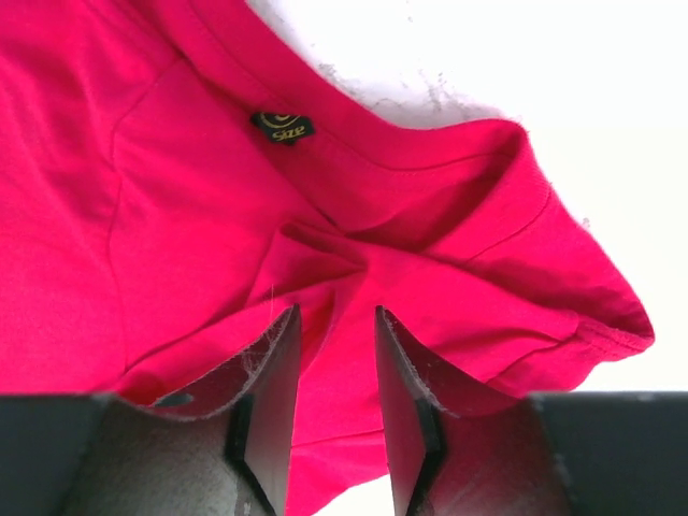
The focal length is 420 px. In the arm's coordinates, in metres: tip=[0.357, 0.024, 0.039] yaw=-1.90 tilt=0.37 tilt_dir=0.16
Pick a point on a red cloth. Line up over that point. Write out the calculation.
Red cloth: pixel (163, 230)
Spot straight below the gripper: (345, 288)
Gap right in the image ≈ -0.071 m
Gap up in the image ≈ 0.020 m
Image right, in the arm's axes = (cos(yaw), sin(yaw)) = (cos(-1.90), sin(-1.90)) = (-0.323, -0.946)
Image up, in the arm's axes = (-sin(yaw), cos(yaw)) = (0.946, -0.323)
Move = gap right × image right + gap up × image up = -0.071 × (-0.323, -0.946) + 0.020 × (0.946, -0.323) = (0.042, 0.061) m
Goal = tip + move = (0.357, 0.024) + (0.042, 0.061) = (0.399, 0.085) m
Distance to move = √(0.042² + 0.061²) = 0.074 m
Lined up before moving (within 0.02 m)? 0.074 ≥ 0.02, so no
